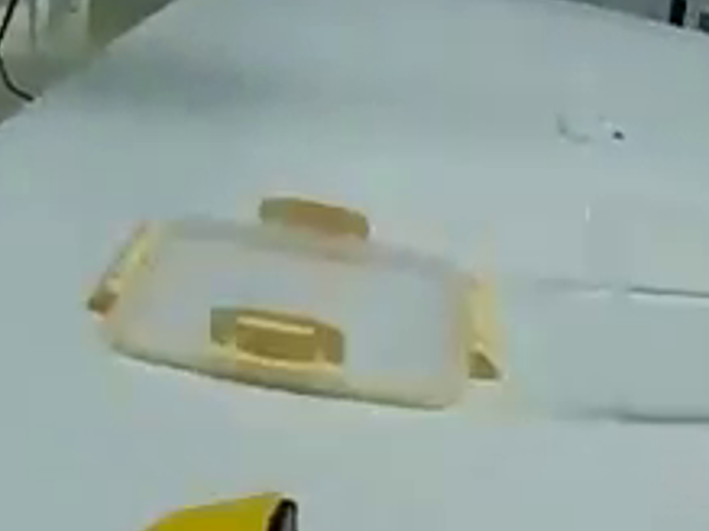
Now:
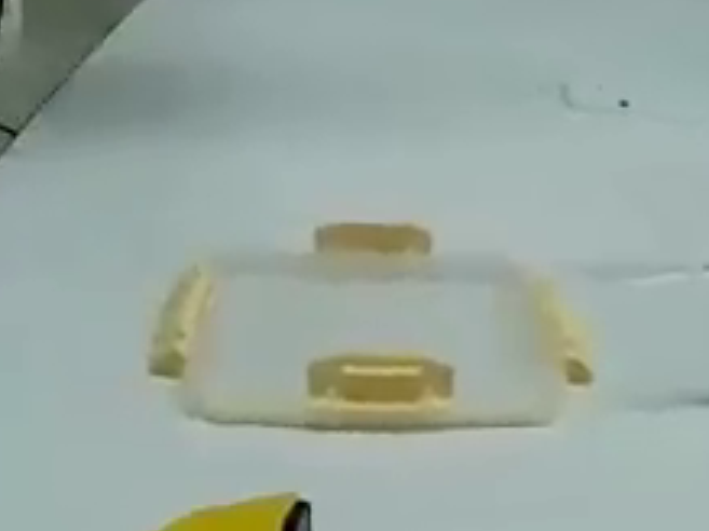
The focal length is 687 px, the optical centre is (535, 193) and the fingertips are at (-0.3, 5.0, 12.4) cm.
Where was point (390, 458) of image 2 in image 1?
[289, 416]
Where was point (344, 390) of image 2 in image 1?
[242, 341]
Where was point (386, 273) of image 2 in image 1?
[320, 252]
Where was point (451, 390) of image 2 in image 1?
[342, 356]
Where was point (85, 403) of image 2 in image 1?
[24, 324]
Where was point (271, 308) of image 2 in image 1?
[206, 268]
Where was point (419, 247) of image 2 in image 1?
[357, 232]
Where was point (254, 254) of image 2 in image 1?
[202, 220]
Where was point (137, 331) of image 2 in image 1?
[86, 273]
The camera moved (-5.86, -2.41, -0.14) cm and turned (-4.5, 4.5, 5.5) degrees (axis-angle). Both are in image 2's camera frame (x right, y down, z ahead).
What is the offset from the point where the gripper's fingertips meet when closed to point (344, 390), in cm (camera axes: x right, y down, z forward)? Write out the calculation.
Match in image 1: (242, 341)
Lens distortion: too large to triangulate
Depth ≈ 25.8 cm
Right of the camera ≈ -7.6 cm
Down from the camera ≈ 7.8 cm
Offset = (right, down, depth) − fingertips = (-7.6, 7.8, 25.8) − (-0.3, 5.0, 12.4) = (-7.3, 2.8, 13.4) cm
Would closing now pinch that exact spot? no
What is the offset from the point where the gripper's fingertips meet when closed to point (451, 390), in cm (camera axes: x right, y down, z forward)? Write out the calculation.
Match in image 1: (342, 356)
Lens distortion: small
Without the rotation = (342, 356) rotated by (4.5, -4.5, -5.5) degrees = (300, 324)
Disparity in x = 300 − 451 = -151 px
Pixels from centre = 300 − 535 = -235 px
Depth = (focal length × move right − pixels from centre × move ahead) ÷ disparity = (687 × (-5.86) − (-235) × (-0.14)) ÷ (-151) = (-4025.82 − 32.9) ÷ (-151) = -4058.72 ÷ (-151) = 26.9 cm
Right of the camera ≈ -3.4 cm
Down from the camera ≈ 8.0 cm
Offset = (right, down, depth) − fingertips = (-3.4, 8.0, 26.9) − (-0.3, 5.0, 12.4) = (-3.1, 3.0, 14.5) cm
Would closing now pinch that exact spot? no
